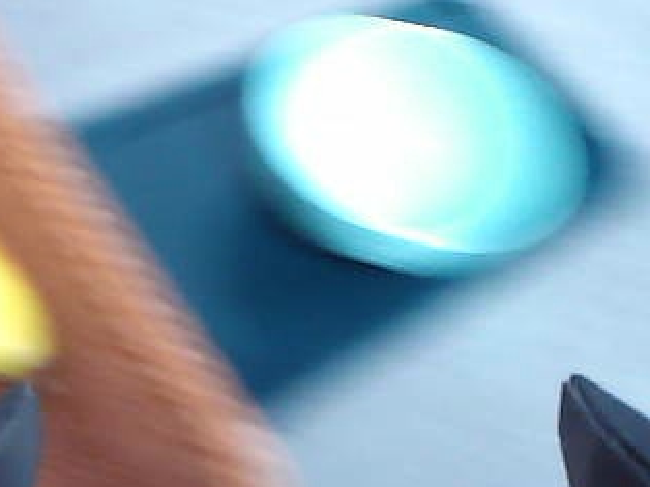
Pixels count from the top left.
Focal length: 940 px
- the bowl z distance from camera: 43 cm
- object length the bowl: 18 cm
